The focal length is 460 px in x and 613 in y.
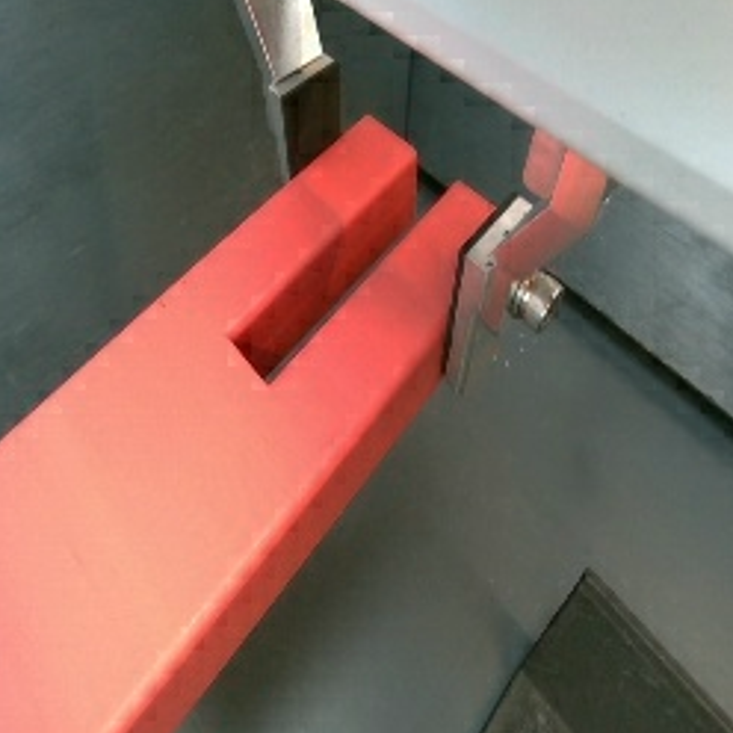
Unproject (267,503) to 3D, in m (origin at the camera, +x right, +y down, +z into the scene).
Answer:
(-0.022, 0.023, 0.104)

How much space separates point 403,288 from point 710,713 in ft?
0.47

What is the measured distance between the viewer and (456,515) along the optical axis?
217mm

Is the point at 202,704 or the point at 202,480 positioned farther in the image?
the point at 202,704

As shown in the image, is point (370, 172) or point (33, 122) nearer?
point (370, 172)

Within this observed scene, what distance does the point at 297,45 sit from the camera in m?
0.14

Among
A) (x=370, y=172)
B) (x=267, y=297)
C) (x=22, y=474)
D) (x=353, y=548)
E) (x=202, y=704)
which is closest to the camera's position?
(x=22, y=474)

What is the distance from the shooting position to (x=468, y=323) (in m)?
0.12

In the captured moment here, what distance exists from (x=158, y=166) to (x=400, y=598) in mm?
204

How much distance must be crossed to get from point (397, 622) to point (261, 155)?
0.20m

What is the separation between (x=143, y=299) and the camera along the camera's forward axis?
242 mm

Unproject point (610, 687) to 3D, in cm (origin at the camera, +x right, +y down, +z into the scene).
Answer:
(8.7, 8.6, 16.4)

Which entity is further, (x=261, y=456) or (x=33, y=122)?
(x=33, y=122)

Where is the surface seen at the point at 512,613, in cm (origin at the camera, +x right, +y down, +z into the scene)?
(6.3, 7.9, 19.7)

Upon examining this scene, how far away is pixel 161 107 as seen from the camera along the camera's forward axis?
0.24 m

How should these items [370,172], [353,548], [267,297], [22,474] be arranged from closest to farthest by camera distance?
[22,474] < [267,297] < [370,172] < [353,548]

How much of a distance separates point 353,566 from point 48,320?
0.17 m

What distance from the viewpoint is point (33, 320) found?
0.22 meters

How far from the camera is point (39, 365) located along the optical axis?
0.22m

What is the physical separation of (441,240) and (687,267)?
181 mm

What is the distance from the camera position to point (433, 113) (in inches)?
12.48

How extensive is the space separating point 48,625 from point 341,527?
133 millimetres

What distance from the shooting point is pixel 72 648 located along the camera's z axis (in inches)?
3.56
